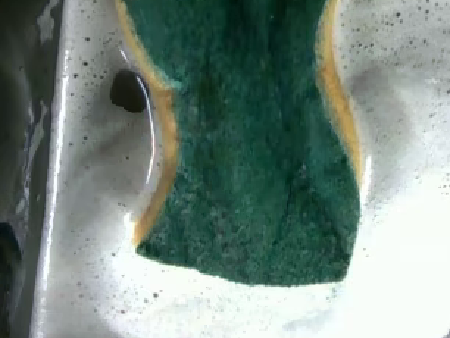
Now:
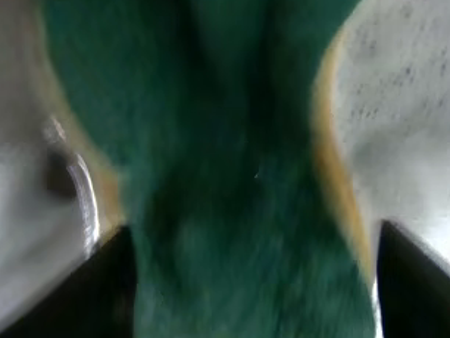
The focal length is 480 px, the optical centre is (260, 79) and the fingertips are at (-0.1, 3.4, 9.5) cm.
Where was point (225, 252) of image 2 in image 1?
[250, 144]
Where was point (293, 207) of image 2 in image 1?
[300, 112]
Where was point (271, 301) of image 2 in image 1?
[284, 182]
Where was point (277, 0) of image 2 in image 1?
out of view
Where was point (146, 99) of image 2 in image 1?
[195, 31]
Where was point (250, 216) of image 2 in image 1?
[269, 118]
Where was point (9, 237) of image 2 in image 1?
[90, 136]
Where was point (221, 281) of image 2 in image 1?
[246, 165]
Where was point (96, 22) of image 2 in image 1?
out of view
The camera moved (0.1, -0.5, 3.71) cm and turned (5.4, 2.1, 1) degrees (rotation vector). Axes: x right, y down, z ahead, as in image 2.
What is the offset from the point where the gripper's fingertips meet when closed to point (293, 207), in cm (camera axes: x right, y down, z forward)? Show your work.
In image 1: (300, 112)
Lens distortion: small
Corrected for the turn = (300, 112) rotated by (-5.4, -2.1, -1) degrees = (284, 157)
Shift in y = 157 - 207 = -50 px
Pixels from centre = 157 - 79 = 78 px
Depth = (focal length · move down - pixels from centre · move ahead) / shift = (480 · (-0.5) - 78 · 3.71) / (-50) = (-240 - 289.38) / (-50) = -529.38 / (-50) = 10.6 cm
Right of the camera = (x - centre x) · depth / focal length = (293 - 260) · 10.6 / 480 = 0.7 cm
Down from the camera = (y - centre y) · depth / focal length = (207 - 79) · 10.6 / 480 = 2.8 cm
Offset = (right, down, depth) - fingertips = (0.7, 2.8, 10.6) - (-0.1, 3.4, 9.5) = (0.8, -0.6, 1.1) cm
Is that point where the fingertips would close? maybe
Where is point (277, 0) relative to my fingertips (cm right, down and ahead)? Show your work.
In image 1: out of view, so can't triangulate
Depth ≈ 9.8 cm
Right of the camera = (x - centre x) · depth / focal length = (277 - 260) · 9.8 / 480 = 0.3 cm
Down from the camera = (y - centre y) · depth / focal length = (0 - 79) · 9.8 / 480 = -1.6 cm
Offset = (right, down, depth) - fingertips = (0.3, -1.6, 9.8) - (-0.1, 3.4, 9.5) = (0.4, -5.0, 0.3) cm
Is that point where the fingertips would close? no
